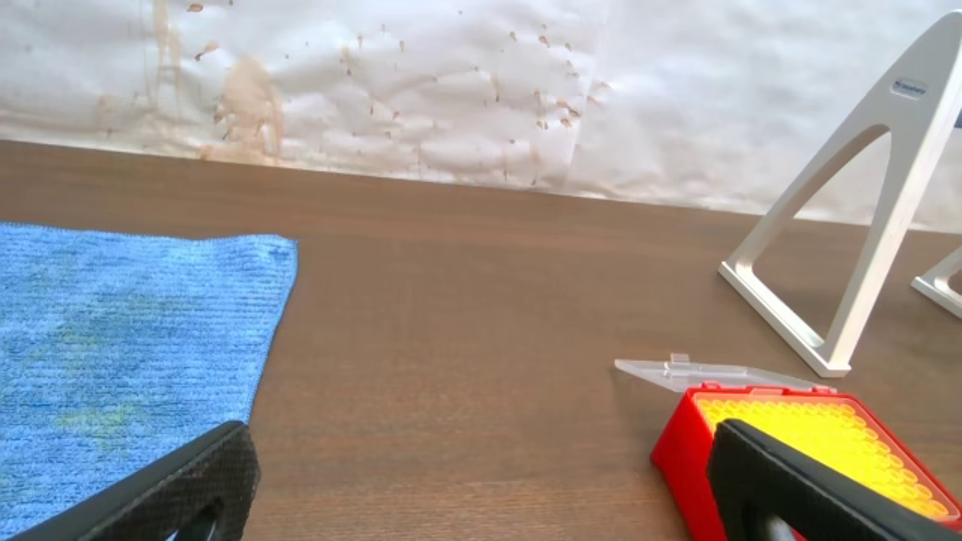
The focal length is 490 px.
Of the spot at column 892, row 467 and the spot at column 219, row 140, the spot at column 219, row 140 is lower.
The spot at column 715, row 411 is 2.3 inches above the work surface.
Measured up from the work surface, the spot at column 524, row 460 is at 0.0 inches.
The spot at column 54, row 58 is 3.5 inches above the work surface.
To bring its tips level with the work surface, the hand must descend 6.6 inches.
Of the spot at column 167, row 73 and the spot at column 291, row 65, the spot at column 291, row 65 is higher.
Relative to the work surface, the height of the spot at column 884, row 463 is 2.2 inches.
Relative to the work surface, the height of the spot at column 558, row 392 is 0.0 inches.
